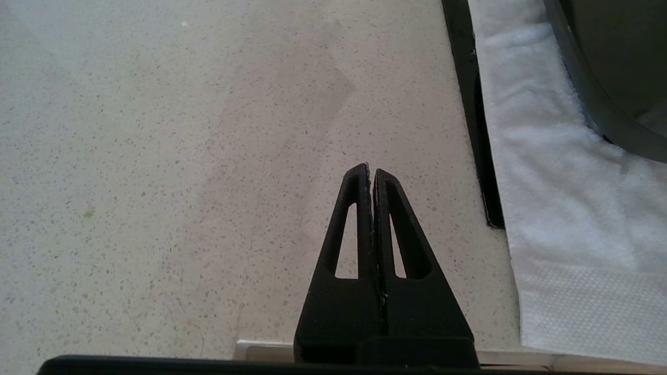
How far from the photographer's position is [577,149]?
0.309 meters

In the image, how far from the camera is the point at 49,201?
1.049 ft

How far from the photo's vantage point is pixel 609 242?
0.936ft

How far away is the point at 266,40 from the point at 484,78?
0.827 ft

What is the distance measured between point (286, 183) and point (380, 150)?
9.5 cm

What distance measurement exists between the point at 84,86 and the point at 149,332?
11.50 inches

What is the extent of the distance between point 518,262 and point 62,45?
0.562 metres

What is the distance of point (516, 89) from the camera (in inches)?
13.49

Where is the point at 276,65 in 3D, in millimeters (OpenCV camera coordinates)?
(-65, -144, 384)

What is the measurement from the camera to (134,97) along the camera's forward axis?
0.372m

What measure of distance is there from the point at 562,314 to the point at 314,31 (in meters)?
0.382

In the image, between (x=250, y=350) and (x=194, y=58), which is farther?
(x=194, y=58)

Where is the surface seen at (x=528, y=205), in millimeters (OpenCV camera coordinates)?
(171, 12, 297)

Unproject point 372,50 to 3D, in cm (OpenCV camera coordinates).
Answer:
(4.4, -16.3, 38.9)

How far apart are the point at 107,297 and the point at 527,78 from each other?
1.467ft

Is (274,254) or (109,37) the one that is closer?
(274,254)

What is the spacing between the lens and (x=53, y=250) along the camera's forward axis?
300mm

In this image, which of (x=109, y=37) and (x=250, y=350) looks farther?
(x=109, y=37)

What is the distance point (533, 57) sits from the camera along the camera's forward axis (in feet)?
1.174

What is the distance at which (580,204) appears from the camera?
0.292 m

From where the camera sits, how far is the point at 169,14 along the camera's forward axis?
1.412 ft
